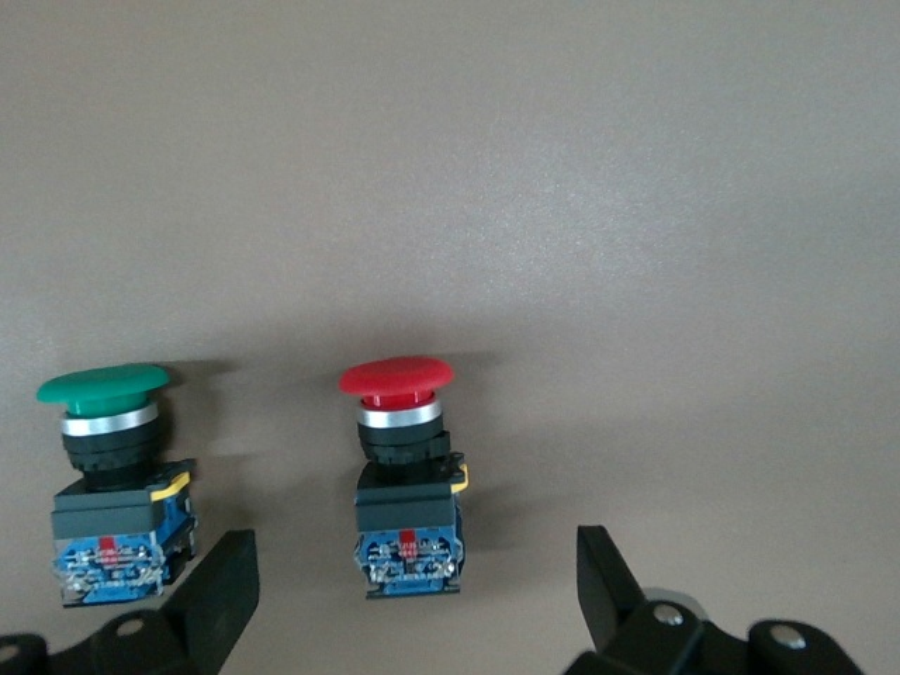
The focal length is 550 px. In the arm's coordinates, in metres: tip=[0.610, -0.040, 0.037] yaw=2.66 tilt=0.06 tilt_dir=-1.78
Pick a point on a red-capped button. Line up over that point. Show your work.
Red-capped button: pixel (397, 377)
Spot straight below the gripper: (421, 514)
Gap right in the image ≈ -0.007 m
Gap up in the image ≈ 0.046 m
Image right, in the arm's axes = (cos(yaw), sin(yaw)) = (cos(2.66), sin(2.66)) = (-0.886, 0.463)
Image up, in the arm's axes = (-sin(yaw), cos(yaw)) = (-0.463, -0.886)
Move = gap right · image right + gap up · image up = -0.007 · (-0.886, 0.463) + 0.046 · (-0.463, -0.886) = (-0.015, -0.044) m
Goal = tip + move = (0.610, -0.040) + (-0.015, -0.044) = (0.595, -0.084) m
Length of the move = √((-0.015)² + (-0.044)²) = 0.046 m
Lined up to begin with (within 0.02 m)? 0.046 ≥ 0.02, so no
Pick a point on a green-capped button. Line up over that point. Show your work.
Green-capped button: pixel (100, 388)
Spot straight below the gripper: (421, 514)
Gap right in the image ≈ -0.104 m
Gap up in the image ≈ 0.044 m
Image right, in the arm's axes = (cos(yaw), sin(yaw)) = (cos(2.66), sin(2.66)) = (-0.886, 0.463)
Image up, in the arm's axes = (-sin(yaw), cos(yaw)) = (-0.463, -0.886)
Move = gap right · image right + gap up · image up = -0.104 · (-0.886, 0.463) + 0.044 · (-0.463, -0.886) = (0.072, -0.087) m
Goal = tip + move = (0.610, -0.040) + (0.072, -0.087) = (0.682, -0.127) m
Length of the move = √(0.072² + (-0.087)²) = 0.113 m
Lined up to begin with (within 0.02 m)? 0.113 ≥ 0.02, so no
